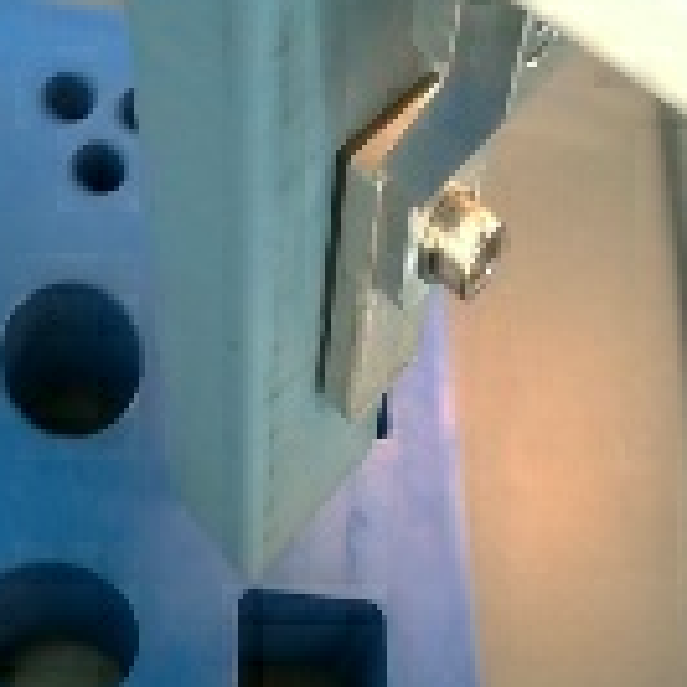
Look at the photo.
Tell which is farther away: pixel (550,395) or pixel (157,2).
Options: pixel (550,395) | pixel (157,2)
pixel (550,395)
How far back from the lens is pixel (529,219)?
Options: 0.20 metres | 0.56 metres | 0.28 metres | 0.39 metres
0.39 metres
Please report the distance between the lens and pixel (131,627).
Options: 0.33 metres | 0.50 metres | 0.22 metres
0.22 metres
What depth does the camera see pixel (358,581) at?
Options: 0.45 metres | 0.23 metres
0.23 metres
